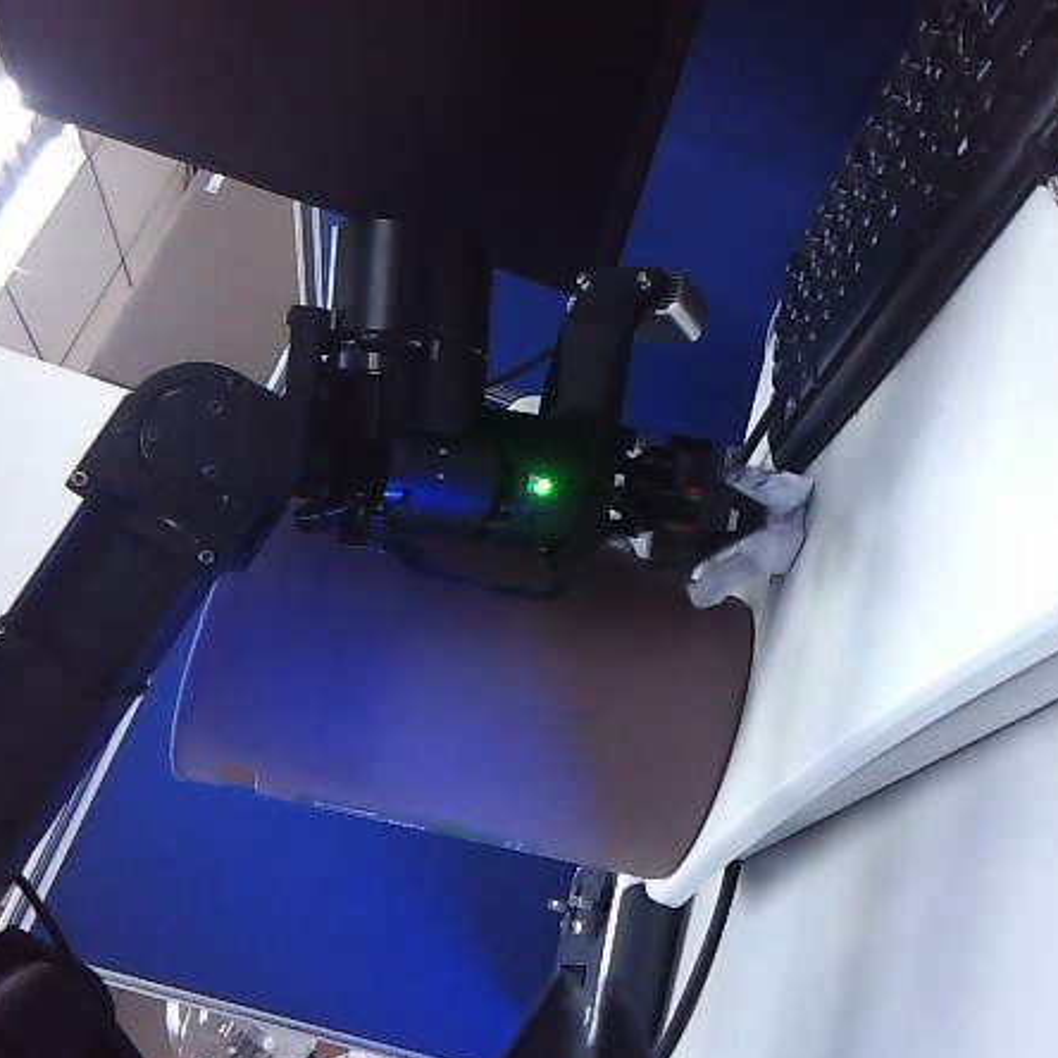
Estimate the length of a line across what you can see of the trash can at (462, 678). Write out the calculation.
True span ≈ 25.2 cm
Endpoints: (204, 623), (733, 737)
Span in pixels = √((733 - 204)² + (737 - 623)²) = 541 px
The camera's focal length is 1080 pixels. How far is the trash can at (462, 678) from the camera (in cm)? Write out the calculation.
Depth = focal length · true span / span in pixels = 1080 · 25.2 / 541 = 50.3 cm
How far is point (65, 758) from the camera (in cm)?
39.8
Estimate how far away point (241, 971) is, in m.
0.815
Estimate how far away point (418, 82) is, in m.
0.555
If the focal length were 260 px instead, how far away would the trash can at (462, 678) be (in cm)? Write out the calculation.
Depth = focal length · true span / span in pixels = 260 · 25.2 / 541 = 12.1 cm
